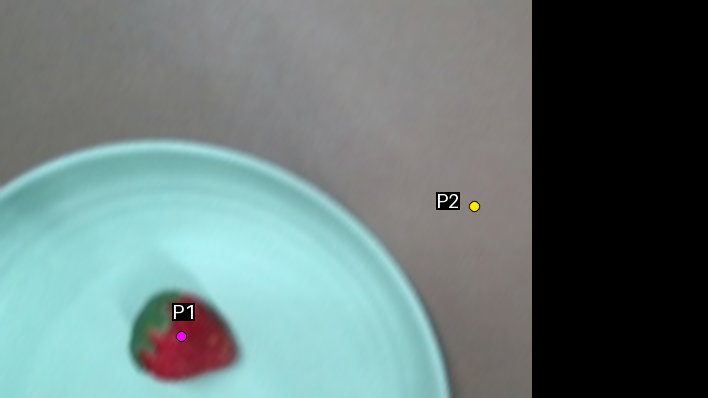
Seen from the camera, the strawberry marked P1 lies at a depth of 241 mm.
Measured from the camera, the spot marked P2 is 256 mm away.
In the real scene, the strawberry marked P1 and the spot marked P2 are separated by 114 mm, point to point.
